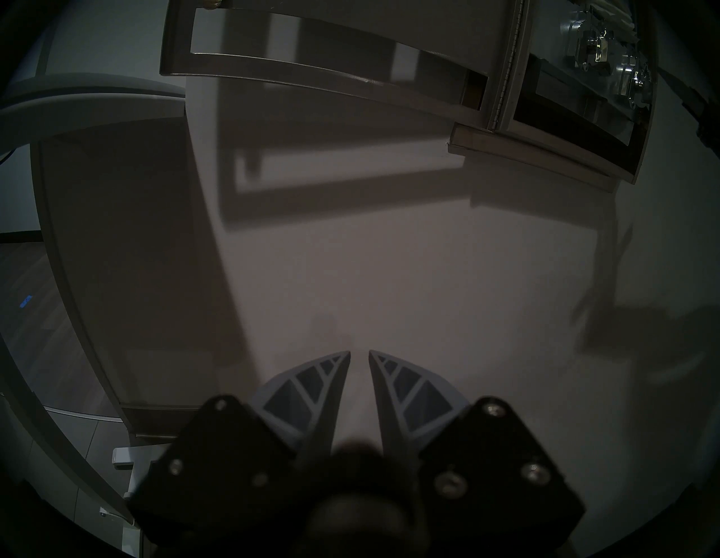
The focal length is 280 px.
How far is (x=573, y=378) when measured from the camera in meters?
0.674

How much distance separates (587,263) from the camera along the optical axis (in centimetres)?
47.6

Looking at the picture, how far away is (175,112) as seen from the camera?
21.2cm

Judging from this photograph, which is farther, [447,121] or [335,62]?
[447,121]

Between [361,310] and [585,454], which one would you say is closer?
[361,310]

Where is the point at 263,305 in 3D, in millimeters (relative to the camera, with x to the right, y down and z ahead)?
(-129, 35, 365)

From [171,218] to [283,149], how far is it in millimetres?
341

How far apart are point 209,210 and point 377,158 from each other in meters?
0.195

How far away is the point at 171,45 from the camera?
0.148 meters

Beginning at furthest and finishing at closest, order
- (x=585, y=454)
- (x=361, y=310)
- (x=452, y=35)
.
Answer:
1. (x=585, y=454)
2. (x=361, y=310)
3. (x=452, y=35)

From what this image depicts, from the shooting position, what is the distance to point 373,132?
28.5 cm

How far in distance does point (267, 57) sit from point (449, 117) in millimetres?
183

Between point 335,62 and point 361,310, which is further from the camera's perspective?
point 361,310

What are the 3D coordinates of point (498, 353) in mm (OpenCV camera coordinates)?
(289, 152, 547)

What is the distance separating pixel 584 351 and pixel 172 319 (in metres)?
1.058

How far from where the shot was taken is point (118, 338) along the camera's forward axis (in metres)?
0.611

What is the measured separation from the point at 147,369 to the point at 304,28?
2.817 ft

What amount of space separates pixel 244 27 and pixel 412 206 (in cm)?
26.0

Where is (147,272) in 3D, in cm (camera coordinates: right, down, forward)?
(-45.9, -1.7, 54.1)

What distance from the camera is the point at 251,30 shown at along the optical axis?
0.209 m

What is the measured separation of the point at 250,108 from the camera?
0.809ft

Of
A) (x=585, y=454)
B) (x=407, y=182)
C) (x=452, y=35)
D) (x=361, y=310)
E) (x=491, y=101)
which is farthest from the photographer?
(x=585, y=454)

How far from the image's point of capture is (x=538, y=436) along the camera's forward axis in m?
0.764
